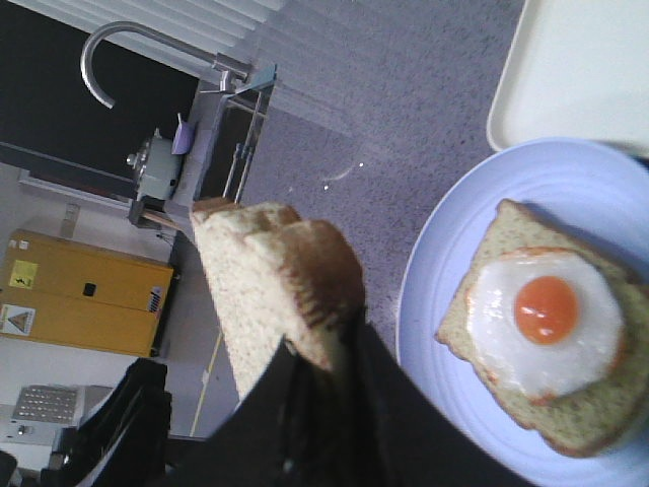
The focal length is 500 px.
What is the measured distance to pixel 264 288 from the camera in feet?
0.369

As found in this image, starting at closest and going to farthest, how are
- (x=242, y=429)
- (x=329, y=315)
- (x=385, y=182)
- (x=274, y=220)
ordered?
(x=242, y=429) → (x=329, y=315) → (x=274, y=220) → (x=385, y=182)

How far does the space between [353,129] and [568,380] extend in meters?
0.442

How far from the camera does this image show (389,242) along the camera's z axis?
1.611 feet

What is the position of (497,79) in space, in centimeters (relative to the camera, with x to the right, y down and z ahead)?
(14.5, -12.5, 41.4)

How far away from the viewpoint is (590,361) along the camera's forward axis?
0.249 m

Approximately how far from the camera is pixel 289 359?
9.7cm

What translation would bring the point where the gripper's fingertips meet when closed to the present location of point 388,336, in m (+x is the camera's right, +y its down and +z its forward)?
(0.058, 0.063, 0.336)

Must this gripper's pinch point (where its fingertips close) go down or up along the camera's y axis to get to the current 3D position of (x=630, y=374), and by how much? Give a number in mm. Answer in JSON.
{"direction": "down", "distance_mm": 35}

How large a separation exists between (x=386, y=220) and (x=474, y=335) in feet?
0.681

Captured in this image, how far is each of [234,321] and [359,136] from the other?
495mm

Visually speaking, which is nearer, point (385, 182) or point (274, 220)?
point (274, 220)

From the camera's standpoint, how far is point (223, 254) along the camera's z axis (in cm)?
13.8

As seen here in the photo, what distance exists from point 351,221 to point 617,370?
1.169 feet

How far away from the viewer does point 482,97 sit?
16.72 inches

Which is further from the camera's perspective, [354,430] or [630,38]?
[630,38]

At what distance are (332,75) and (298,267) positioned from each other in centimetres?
69.5

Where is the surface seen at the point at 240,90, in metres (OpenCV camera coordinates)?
(-0.208, -0.365, 1.297)

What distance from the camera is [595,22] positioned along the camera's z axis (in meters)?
0.338

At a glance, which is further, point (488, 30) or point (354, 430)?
point (488, 30)

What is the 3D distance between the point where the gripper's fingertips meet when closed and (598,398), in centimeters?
19.4

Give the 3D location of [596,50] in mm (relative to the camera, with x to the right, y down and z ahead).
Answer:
(181, -119, 331)

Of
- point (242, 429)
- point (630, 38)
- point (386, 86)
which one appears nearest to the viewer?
point (242, 429)

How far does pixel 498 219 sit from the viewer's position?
33.6 centimetres

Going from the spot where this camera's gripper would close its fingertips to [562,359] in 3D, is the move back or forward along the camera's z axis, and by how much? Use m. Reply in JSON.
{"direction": "forward", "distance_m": 0.142}

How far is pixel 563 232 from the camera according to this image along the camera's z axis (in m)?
0.301

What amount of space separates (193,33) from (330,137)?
3.343 ft
